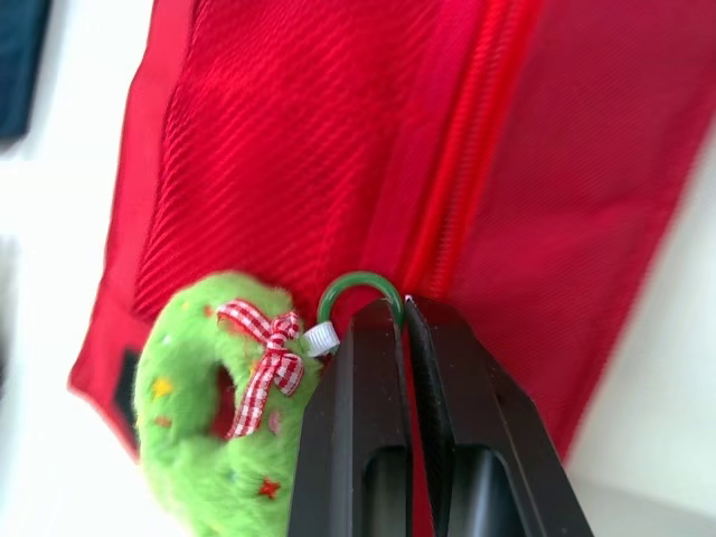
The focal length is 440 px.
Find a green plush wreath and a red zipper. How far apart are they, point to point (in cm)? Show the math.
Green plush wreath: at (229, 487), depth: about 9.7 cm
Red zipper: at (473, 133), depth: about 9.3 cm
Difference across the image: about 9.4 cm
Depth difference = 9.7 - 9.3 = 0.4 cm
Distance = sqrt(difference across the image^2 + depth difference^2) = sqrt(9.4^2 + 0.4^2) = 9.4 cm
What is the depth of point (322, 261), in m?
0.11
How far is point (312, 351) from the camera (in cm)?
10.1
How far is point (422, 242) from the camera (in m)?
0.10
